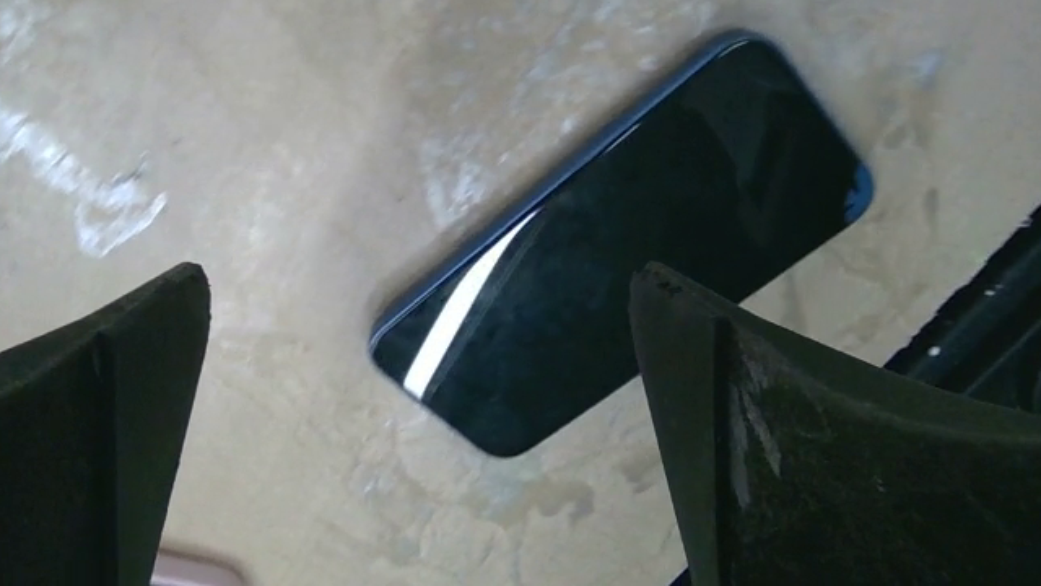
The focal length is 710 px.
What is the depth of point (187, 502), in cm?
26.1
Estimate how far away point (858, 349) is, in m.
0.23
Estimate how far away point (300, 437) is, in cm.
24.8
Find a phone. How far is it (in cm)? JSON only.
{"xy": [714, 186], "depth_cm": 20.0}
